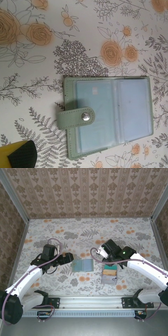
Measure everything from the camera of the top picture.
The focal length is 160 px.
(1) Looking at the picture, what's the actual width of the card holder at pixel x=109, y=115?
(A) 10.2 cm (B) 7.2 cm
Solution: A
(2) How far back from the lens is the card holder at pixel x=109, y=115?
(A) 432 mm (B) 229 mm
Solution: B
